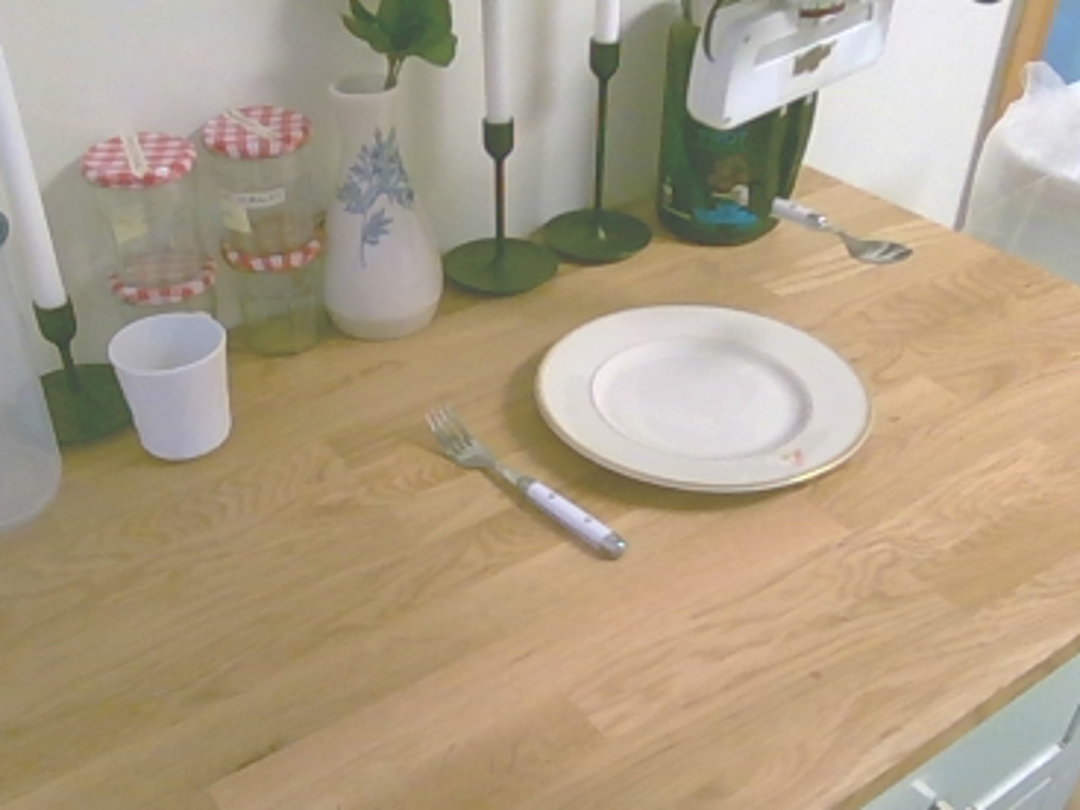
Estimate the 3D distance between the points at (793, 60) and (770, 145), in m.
0.066
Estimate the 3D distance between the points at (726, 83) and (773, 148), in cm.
10.4
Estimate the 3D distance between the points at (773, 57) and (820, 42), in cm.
5.2
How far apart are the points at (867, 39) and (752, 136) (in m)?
0.111
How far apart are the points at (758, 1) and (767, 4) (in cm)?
0.7
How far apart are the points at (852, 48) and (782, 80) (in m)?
0.083
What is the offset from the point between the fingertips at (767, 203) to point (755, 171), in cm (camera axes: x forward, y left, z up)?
-2.7, 1.6, 1.9
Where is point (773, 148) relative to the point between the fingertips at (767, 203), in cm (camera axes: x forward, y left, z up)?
-5.2, 0.9, 3.0
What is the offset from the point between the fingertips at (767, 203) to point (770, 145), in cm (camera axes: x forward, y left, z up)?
-5.5, 1.2, 3.2
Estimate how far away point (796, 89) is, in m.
0.835
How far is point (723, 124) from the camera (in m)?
0.798
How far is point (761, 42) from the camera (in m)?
0.786
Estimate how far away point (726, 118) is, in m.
0.796
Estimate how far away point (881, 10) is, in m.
0.856
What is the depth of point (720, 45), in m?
0.765
